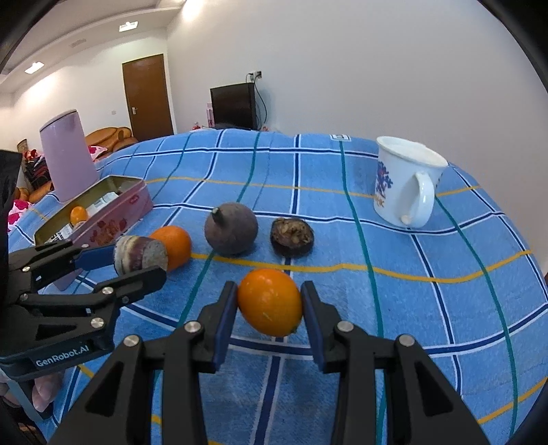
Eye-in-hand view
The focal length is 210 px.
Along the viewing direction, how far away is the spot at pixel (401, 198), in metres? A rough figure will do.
0.21 metres
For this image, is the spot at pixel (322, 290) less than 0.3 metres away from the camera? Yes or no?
Yes
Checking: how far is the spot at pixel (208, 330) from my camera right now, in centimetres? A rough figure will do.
8 centimetres
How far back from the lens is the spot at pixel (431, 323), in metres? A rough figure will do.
0.13 metres
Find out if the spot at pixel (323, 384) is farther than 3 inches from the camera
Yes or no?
Yes
